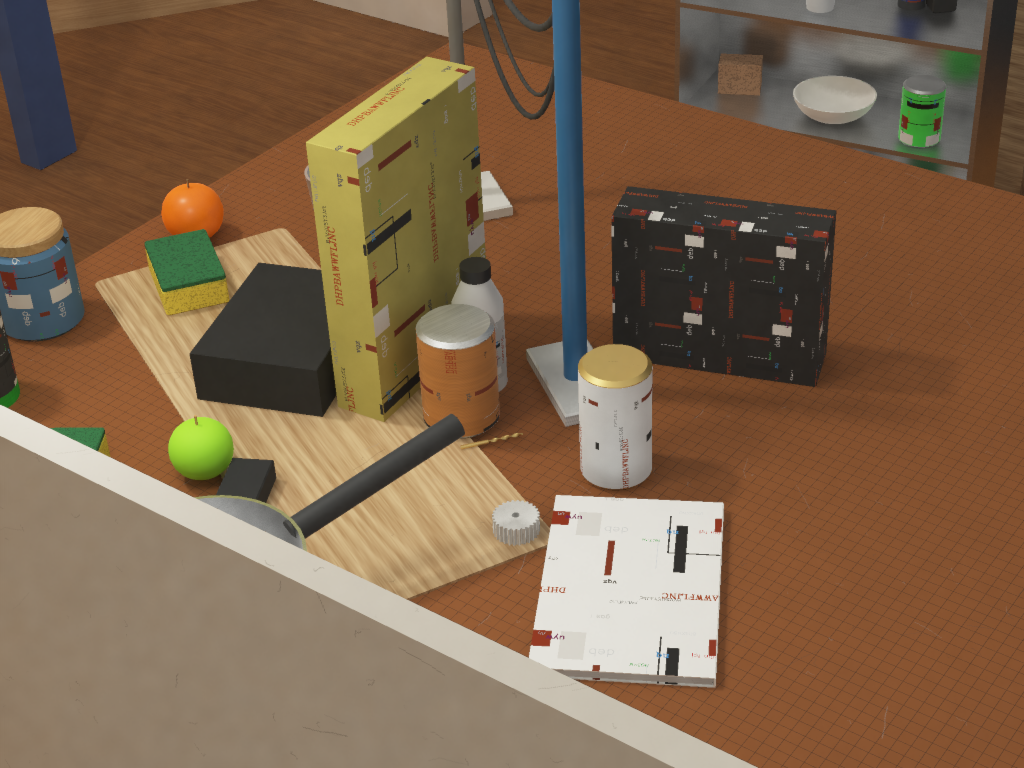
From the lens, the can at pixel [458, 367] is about one hundred sixty-four centimetres away.
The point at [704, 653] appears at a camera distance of one hundred forty-four centimetres.
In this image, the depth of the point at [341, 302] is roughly one hundred sixty-six centimetres.
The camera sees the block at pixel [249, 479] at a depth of one hundred sixty-two centimetres.
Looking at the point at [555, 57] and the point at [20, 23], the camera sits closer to the point at [555, 57].
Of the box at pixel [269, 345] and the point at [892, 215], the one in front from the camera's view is the box at pixel [269, 345].
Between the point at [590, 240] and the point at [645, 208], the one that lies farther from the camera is the point at [590, 240].
